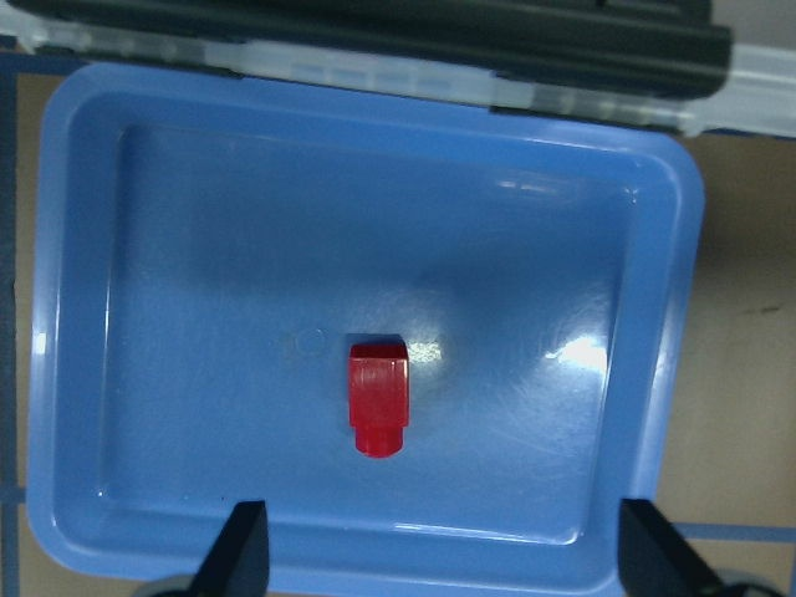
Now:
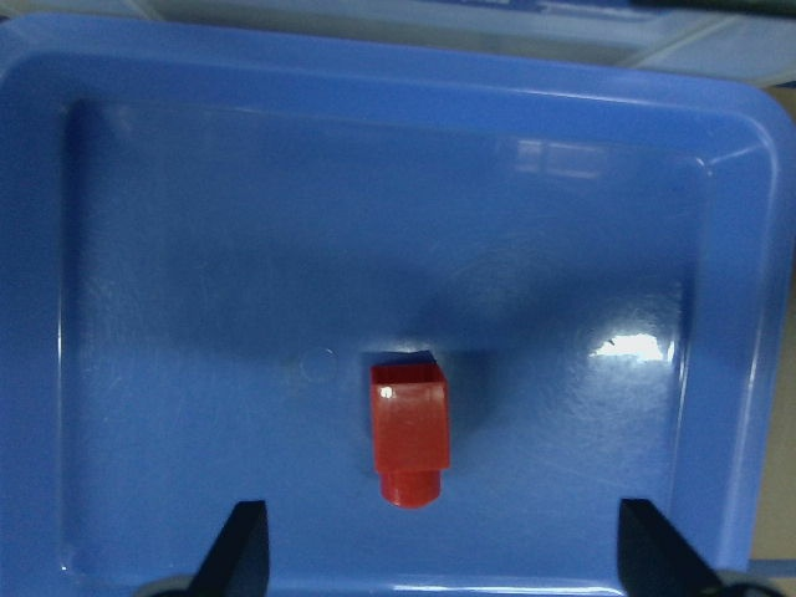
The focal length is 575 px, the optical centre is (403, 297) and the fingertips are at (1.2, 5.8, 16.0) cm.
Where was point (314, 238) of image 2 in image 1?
[312, 240]
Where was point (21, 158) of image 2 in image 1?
[86, 164]
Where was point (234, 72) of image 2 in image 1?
[254, 113]
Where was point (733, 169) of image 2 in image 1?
[650, 198]
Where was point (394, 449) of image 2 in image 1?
[365, 409]
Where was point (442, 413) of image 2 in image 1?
[403, 382]
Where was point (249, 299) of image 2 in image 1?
[257, 287]
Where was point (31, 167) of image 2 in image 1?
[94, 171]
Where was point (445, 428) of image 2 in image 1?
[406, 394]
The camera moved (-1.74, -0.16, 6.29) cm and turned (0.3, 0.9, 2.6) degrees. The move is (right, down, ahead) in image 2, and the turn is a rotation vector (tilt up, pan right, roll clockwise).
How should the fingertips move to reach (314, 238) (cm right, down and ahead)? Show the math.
Same point in image 1: (312, 240)
Lens distortion: small, but the point shifts too little to triangulate reliably
Depth ≈ 25.1 cm
Right of the camera = (x - centre x) × depth / focal length = (314 - 403) × 25.1 / 575 = -3.9 cm
Down from the camera = (y - centre y) × depth / focal length = (238 - 297) × 25.1 / 575 = -2.6 cm
Offset = (right, down, depth) - fingertips = (-3.9, -2.6, 25.1) - (1.2, 5.8, 16.0) = (-5.1, -8.4, 9.1) cm
Would the fingertips close on that exact spot? no
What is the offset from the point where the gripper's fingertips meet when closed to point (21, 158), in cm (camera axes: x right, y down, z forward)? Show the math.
Same point in image 1: (86, 164)
Lens distortion: small
Corrected for the turn = (86, 164) rotated by (-0.3, -0.9, -2.6) degrees = (69, 181)
Parallax in x = 69 - 21 = 48 px
Pixels from centre = 69 - 403 = -334 px
Depth = (focal length × move right - pixels from centre × move ahead) / parallax = (575 × (-1.74) - (-334) × 6.29) / 48 = (-1000.5 - (-2100.86)) / 48 = 1100.36 / 48 = 22.9 cm
Right of the camera = (x - centre x) × depth / focal length = (21 - 403) × 22.9 / 575 = -15.2 cm
Down from the camera = (y - centre y) × depth / focal length = (158 - 297) × 22.9 / 575 = -5.5 cm
Offset = (right, down, depth) - fingertips = (-15.2, -5.5, 22.9) - (1.2, 5.8, 16.0) = (-16.4, -11.3, 6.9) cm
Would the fingertips close on that exact spot? no
